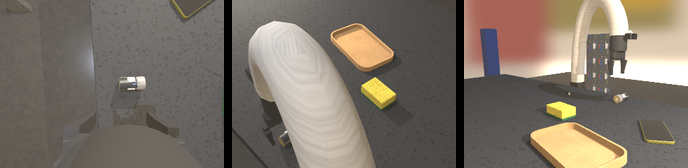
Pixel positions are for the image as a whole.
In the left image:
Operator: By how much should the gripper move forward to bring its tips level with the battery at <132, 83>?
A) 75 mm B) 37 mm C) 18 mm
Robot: A) 75 mm
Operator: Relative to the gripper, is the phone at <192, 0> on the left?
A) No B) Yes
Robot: A) No
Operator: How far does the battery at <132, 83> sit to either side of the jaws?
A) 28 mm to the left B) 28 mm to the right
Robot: B) 28 mm to the right
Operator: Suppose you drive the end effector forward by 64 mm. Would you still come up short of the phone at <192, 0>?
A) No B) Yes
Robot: B) Yes
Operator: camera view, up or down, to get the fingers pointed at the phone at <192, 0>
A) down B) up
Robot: B) up
